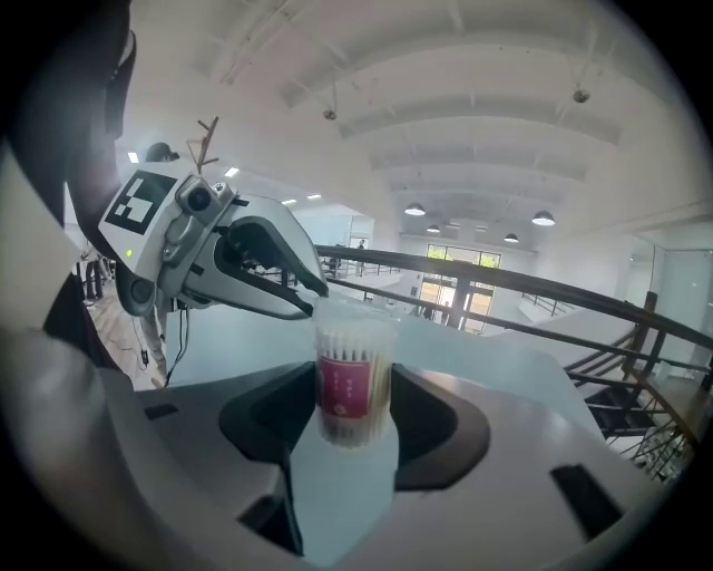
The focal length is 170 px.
Query: In three-dimensional space, how far apart are the spot at <253, 341> and the spot at <275, 334>? Answer in meters. Round it.
Result: 0.08 metres
Query: For this image, is the spot at <253, 341> less than 0.2 metres away from the camera? Reply YES or NO.
Result: NO
Query: i need the depth for the spot at <437, 182>
Answer in meters. Round it.
Result: 4.40 metres
